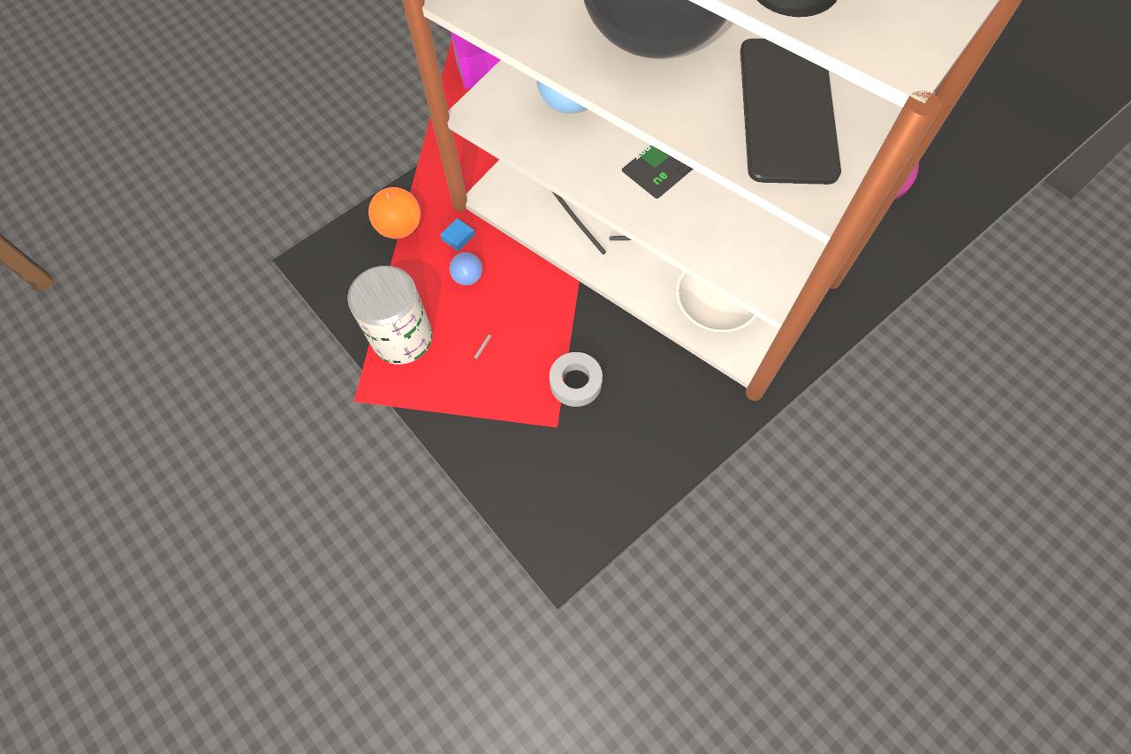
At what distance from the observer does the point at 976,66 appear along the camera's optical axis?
602mm

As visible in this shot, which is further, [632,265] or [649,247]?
[632,265]

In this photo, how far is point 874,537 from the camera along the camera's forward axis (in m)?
1.676

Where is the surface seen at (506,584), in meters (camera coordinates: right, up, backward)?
(-0.130, -0.457, -1.644)

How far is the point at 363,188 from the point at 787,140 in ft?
5.470

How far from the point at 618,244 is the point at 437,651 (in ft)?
3.439

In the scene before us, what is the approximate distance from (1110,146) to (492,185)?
5.678 feet

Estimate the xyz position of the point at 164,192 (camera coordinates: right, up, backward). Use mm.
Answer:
(-1115, 515, -2075)

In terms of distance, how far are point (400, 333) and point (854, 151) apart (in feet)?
1.602

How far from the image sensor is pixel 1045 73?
1.065 metres

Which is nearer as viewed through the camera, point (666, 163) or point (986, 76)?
point (666, 163)

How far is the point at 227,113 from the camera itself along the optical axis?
2.185m

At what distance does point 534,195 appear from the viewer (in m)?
0.976

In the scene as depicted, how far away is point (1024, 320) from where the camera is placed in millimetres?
1888

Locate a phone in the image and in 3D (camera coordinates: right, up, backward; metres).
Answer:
[787, 116], at (0.187, 0.219, -0.628)

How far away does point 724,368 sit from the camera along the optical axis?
2.870 ft

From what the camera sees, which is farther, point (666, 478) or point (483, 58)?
point (483, 58)

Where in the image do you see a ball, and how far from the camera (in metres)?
[466, 268], 0.901 metres

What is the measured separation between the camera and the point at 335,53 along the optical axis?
2274 mm
